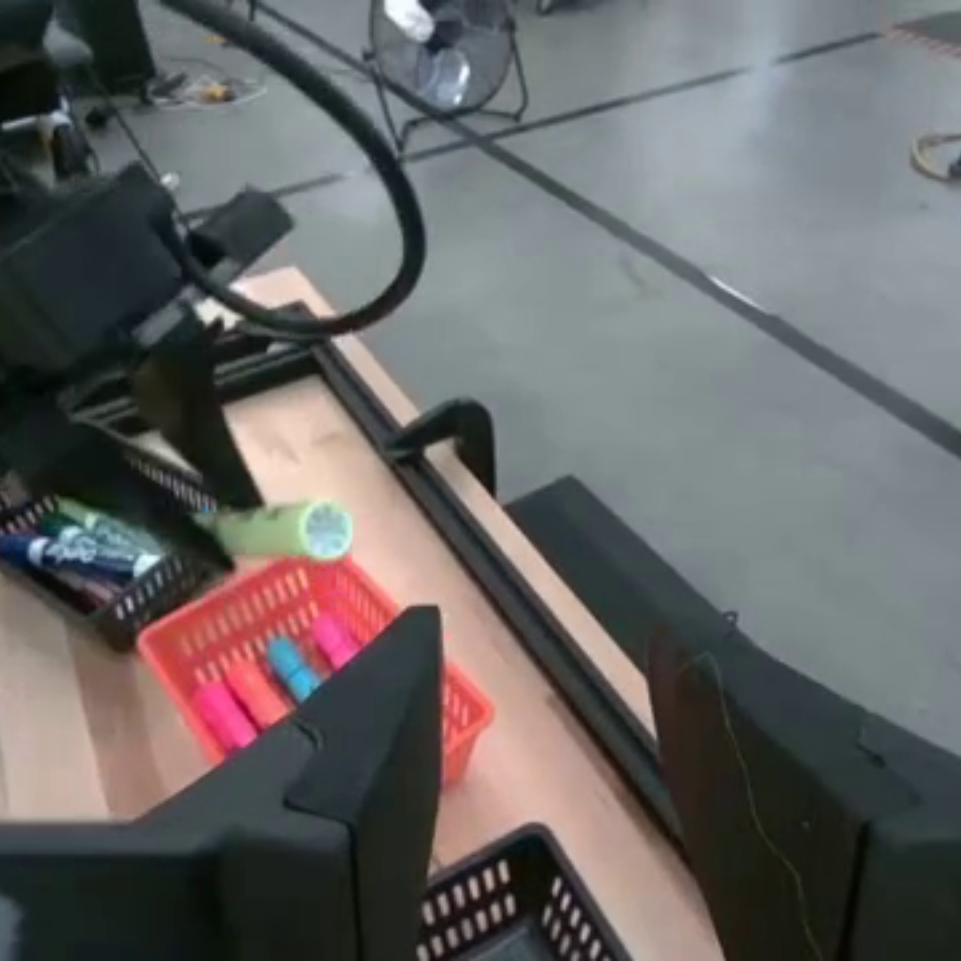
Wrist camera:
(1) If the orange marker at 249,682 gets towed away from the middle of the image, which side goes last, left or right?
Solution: Right.
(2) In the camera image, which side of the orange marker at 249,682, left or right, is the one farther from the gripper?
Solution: Left.
